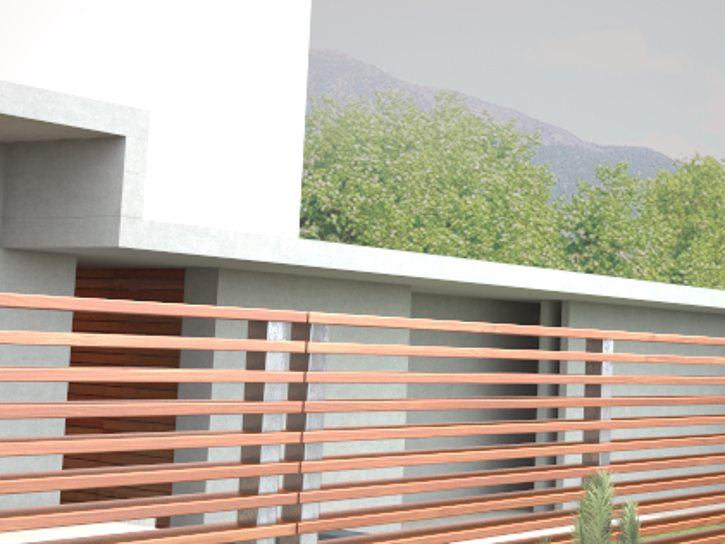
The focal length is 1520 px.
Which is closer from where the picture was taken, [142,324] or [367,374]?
[367,374]

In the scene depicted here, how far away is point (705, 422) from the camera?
255 inches

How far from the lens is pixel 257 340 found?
4.31 metres

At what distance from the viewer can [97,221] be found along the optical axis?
42.2 ft

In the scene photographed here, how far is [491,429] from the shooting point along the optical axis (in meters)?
5.18

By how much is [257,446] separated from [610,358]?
1.94 m

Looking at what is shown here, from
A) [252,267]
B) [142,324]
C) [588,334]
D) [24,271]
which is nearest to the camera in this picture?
[588,334]

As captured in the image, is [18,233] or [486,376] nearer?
[486,376]

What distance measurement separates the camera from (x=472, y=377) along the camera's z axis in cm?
510

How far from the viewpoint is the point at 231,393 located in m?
15.9

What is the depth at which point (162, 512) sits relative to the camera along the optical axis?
4.00 metres

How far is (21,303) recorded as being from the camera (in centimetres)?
363

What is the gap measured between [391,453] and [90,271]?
12949mm

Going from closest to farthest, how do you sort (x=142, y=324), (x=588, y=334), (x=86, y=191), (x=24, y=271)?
(x=588, y=334) < (x=86, y=191) < (x=24, y=271) < (x=142, y=324)

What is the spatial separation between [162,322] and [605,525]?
1331 centimetres

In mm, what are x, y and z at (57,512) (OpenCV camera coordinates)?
(-726, 573, 3765)

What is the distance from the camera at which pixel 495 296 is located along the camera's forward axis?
2126 centimetres

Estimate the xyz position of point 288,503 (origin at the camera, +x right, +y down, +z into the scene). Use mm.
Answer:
(-205, 651, 4377)

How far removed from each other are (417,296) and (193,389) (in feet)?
18.7

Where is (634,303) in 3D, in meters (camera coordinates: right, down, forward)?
(3.90, 0.46, 21.66)

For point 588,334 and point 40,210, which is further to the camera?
point 40,210

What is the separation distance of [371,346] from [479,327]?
1.93ft

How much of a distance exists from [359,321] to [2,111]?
305 inches
